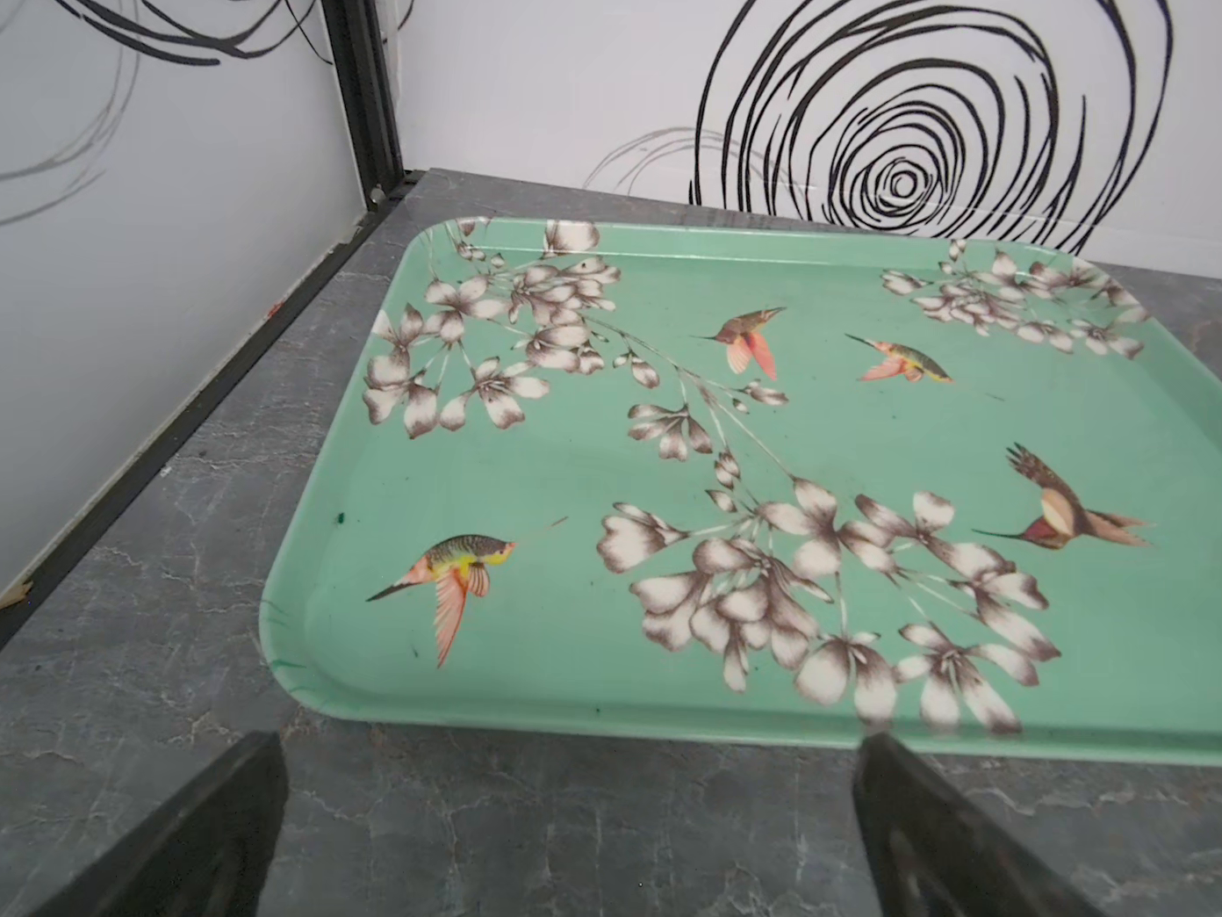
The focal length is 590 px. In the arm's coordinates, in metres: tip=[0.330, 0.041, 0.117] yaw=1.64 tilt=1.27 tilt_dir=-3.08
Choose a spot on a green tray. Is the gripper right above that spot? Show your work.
Green tray: at (777, 582)
Going straight down, the gripper lands at: (552, 906)
Error right in the image ≈ 0.090 m
Error up in the image ≈ 0.097 m
Image right, in the arm's axes = (cos(yaw), sin(yaw)) = (cos(1.64), sin(1.64)) = (-0.069, 0.998)
Image up, in the arm's axes = (-sin(yaw), cos(yaw)) = (-0.998, -0.069)
Move = error right × image right + error up × image up = 0.090 × (-0.069, 0.998) + 0.097 × (-0.998, -0.069) = (-0.103, 0.083) m
Goal = tip + move = (0.330, 0.041) + (-0.103, 0.083) = (0.227, 0.124) m
Length of the move = √((-0.103)² + 0.083²) = 0.132 m
Lined up (within 0.02 m)? 0.132 ≥ 0.02, so no
